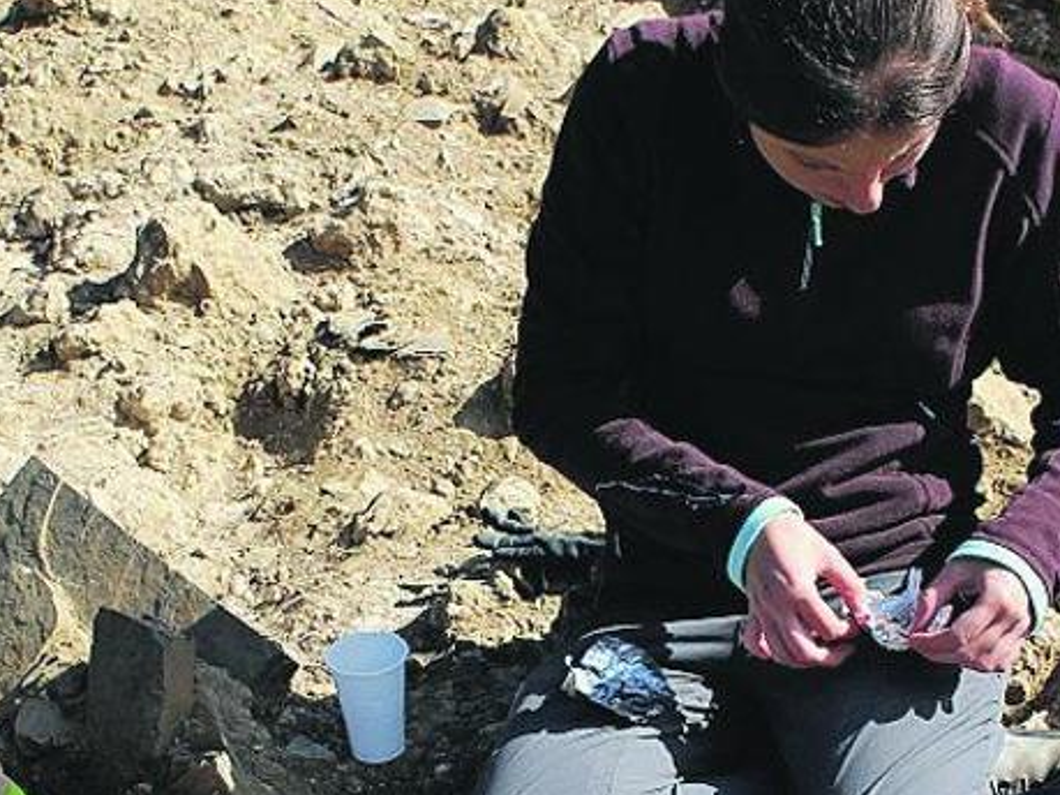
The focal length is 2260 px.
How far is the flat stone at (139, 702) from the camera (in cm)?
324.4
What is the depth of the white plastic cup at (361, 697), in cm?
335.9
